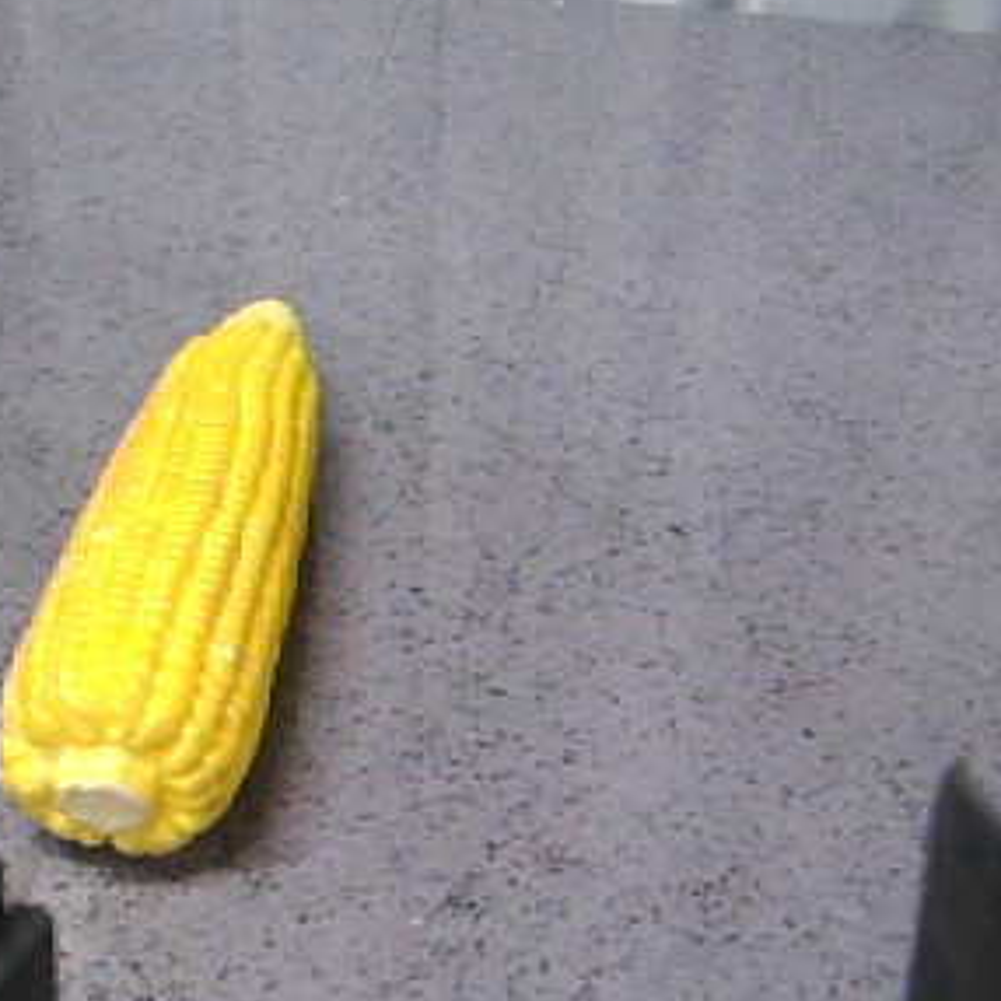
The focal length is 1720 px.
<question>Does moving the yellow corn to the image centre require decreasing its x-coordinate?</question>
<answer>No</answer>
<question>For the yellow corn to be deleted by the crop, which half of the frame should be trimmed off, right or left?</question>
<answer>Left</answer>
